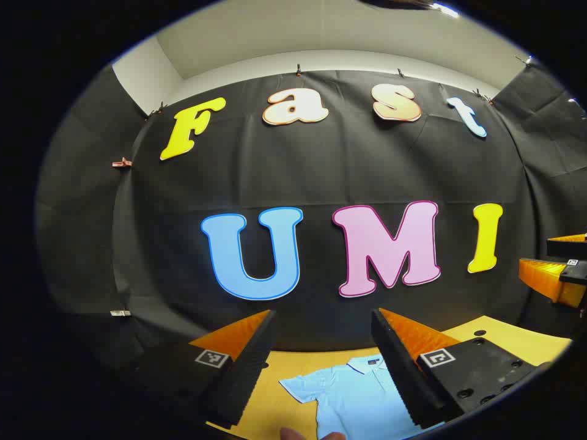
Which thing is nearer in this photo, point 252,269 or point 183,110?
point 252,269

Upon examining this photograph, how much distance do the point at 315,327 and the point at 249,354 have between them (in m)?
0.603

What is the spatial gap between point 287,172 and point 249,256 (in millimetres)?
322

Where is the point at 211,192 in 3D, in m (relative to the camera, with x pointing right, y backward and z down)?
(-0.284, -0.623, -0.104)

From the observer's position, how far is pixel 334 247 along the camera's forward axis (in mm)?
562

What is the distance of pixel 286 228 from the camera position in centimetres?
58.0

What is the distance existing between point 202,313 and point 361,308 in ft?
1.903

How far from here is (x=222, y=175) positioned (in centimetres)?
62.6

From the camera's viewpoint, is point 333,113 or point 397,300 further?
point 333,113

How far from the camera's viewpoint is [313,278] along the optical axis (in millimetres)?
564

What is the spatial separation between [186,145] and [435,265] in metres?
1.056

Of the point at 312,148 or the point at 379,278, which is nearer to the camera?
the point at 379,278

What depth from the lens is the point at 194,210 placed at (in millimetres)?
626

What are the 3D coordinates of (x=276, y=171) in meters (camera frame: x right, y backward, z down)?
(-0.057, -0.609, -0.176)

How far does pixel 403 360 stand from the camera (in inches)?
2.34

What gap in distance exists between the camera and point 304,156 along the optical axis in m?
0.608

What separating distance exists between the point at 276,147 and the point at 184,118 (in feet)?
1.785

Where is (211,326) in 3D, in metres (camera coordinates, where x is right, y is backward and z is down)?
(-0.341, -0.615, 0.462)

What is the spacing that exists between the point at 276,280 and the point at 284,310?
12.7 cm

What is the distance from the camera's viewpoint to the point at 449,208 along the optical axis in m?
0.511

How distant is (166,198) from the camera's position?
2.119ft
